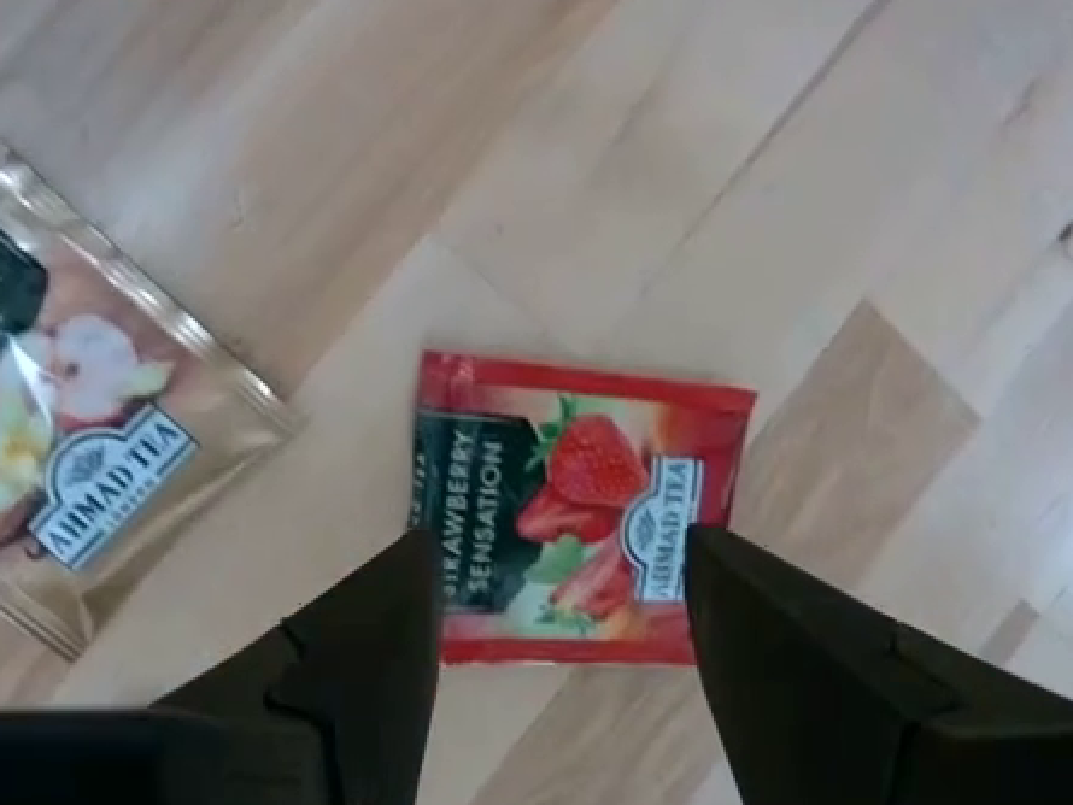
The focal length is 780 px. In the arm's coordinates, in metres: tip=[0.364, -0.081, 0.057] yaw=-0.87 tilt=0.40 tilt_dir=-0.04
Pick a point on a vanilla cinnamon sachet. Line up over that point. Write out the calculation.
Vanilla cinnamon sachet: pixel (10, 384)
Where the gripper would land: (473, 504)
Error right in the picture ~ -0.087 m
Error up in the picture ~ 0.026 m
Picture right, in the arm's axes = (cos(yaw), sin(yaw)) = (cos(-0.87), sin(-0.87)) = (0.645, -0.764)
Picture up, in the arm's axes = (-sin(yaw), cos(yaw)) = (0.764, 0.645)
Move = error right * picture right + error up * picture up = -0.087 * (0.645, -0.764) + 0.026 * (0.764, 0.645) = (-0.036, 0.083) m
Goal = tip + move = (0.364, -0.081) + (-0.036, 0.083) = (0.328, 0.002) m
Distance to move = sqrt((-0.036)**2 + 0.083**2) = 0.090 m
Already lined up (within 0.02 m)? 0.090 >= 0.02, so no
